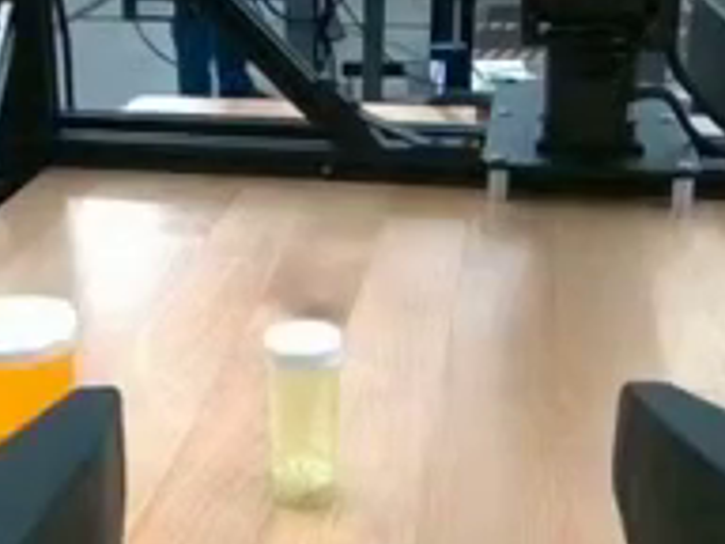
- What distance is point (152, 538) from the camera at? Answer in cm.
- approximately 42 cm
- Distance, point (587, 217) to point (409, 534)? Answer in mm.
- approximately 336 mm
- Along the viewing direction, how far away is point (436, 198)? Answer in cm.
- approximately 75 cm
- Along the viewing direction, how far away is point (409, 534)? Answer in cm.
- approximately 43 cm
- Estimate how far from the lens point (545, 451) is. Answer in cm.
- approximately 48 cm
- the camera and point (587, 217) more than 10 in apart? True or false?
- true
